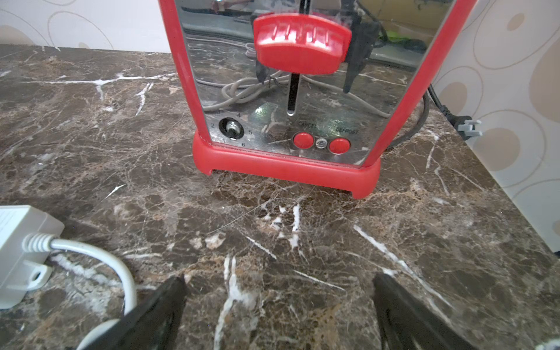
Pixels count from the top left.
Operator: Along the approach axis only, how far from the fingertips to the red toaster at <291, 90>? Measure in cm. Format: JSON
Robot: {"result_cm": 6.9}
